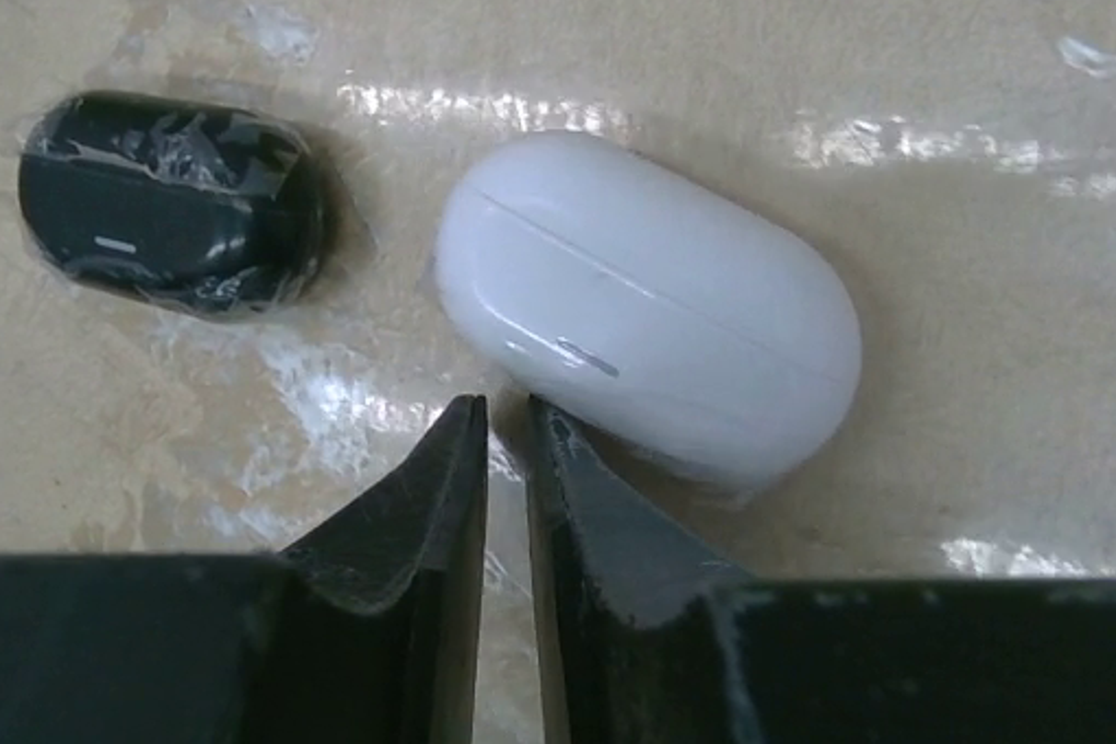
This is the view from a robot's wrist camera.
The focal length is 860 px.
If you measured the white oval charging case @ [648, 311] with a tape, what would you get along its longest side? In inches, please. 2.5
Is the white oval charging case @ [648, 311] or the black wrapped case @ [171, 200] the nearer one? white oval charging case
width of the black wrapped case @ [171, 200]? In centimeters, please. 3.6
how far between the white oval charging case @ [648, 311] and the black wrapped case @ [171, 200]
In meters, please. 0.086
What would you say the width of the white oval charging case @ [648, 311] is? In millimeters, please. 38
